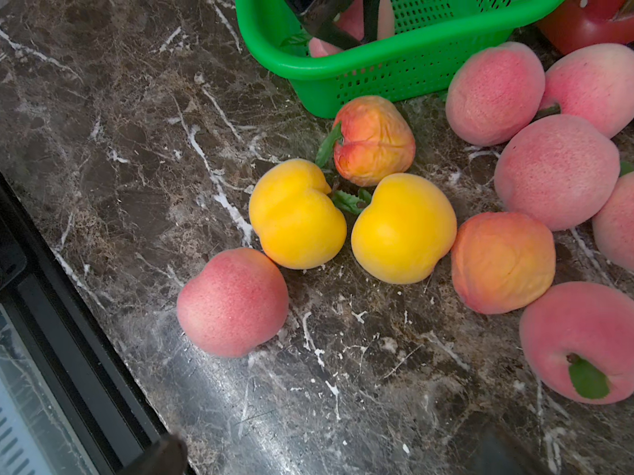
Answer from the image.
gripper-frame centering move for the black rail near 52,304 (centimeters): 28.2 left, then 7.5 down
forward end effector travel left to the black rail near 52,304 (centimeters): 19.6
